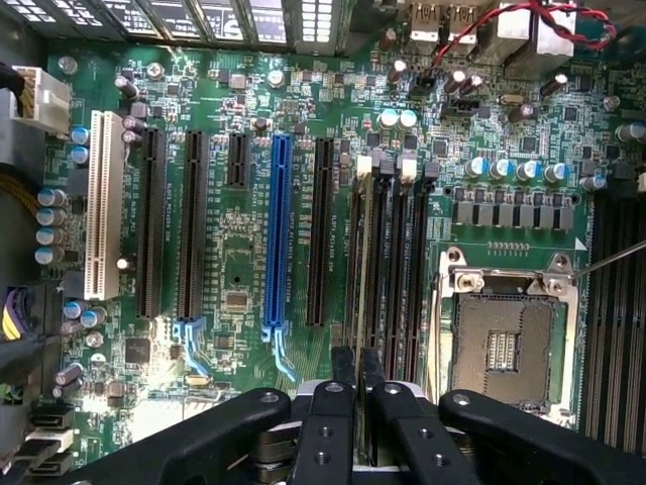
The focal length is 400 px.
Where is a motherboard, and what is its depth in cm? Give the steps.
Location: (275, 209)
Endpoints: (47, 254), (587, 251)
Apparent size = sqrt((587 - 47)^2 + (254 - 251)^2) = 540 px
Real size: about 26.3 cm
Depth = focal length * real size / apparent size = 400 * 26.3 / 540 = 19.5 cm
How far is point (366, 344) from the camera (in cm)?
19.5
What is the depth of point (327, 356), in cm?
19.6
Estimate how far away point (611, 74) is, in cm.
20.0
